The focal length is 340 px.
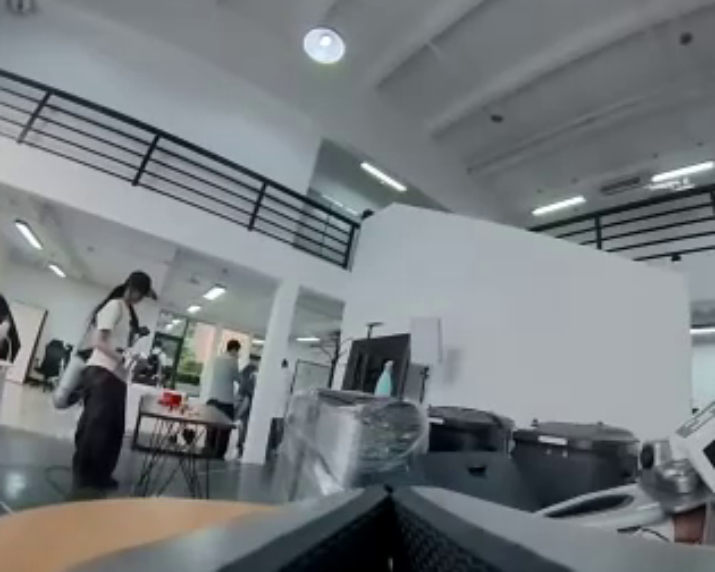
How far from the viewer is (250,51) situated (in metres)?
4.683

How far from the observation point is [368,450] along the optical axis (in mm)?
1301

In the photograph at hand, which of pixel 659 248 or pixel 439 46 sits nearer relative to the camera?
pixel 659 248

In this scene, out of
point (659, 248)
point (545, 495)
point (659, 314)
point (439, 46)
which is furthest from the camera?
point (439, 46)

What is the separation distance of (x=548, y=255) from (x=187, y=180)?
4.090 metres

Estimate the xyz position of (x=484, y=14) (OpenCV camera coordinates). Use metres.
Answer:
(1.690, -3.919, 4.061)

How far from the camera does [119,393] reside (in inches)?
90.08

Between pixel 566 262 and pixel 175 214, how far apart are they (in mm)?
4068

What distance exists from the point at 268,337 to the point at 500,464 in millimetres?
3611

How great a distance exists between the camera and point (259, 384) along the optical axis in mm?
4100

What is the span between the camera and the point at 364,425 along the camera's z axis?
1.323 m

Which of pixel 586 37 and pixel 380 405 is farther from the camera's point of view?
pixel 586 37

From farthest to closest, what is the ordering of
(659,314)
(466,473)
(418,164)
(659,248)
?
(418,164) > (659,248) > (659,314) > (466,473)

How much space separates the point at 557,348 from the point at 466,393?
86.1cm

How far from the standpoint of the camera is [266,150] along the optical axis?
187.93 inches

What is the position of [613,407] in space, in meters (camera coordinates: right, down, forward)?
(1.593, 0.735, 1.706)

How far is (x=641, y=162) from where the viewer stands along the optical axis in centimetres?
520.0

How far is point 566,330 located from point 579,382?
39.3 cm

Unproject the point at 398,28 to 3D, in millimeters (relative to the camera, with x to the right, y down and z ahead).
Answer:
(527, -3878, 4547)

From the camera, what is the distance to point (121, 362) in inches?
90.56

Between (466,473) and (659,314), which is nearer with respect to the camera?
(466,473)

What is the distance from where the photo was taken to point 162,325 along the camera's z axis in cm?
706.9

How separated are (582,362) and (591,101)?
198.33 inches
